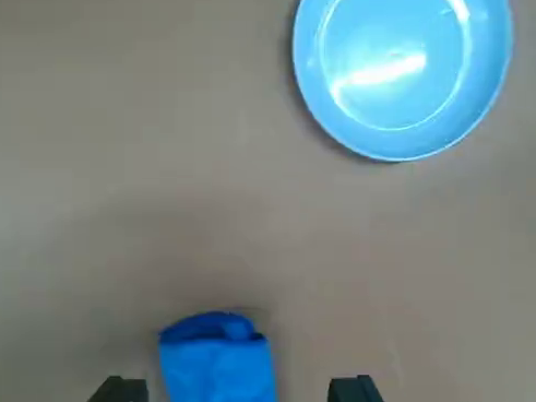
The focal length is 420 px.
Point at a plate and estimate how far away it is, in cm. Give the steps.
Position in the image: (403, 64)
Opposite edges: (295, 74), (505, 74)
Apparent size = 505 − 295 = 210 px
True size ≈ 19.4 cm
Distance = focal length × true size / apparent size = 420 × 19.4 / 210 = 38.8 cm
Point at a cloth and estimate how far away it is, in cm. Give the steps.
Position in the image: (219, 389)
Opposite edges: (169, 397), (277, 385)
Apparent size = √((277 − 169)² + (397 − 385)²) = 109 px
True size ≈ 10.6 cm
Distance = focal length × true size / apparent size = 420 × 10.6 / 109 = 40.8 cm
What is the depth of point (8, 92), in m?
0.37
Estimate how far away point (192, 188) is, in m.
0.40
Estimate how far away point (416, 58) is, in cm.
39.1
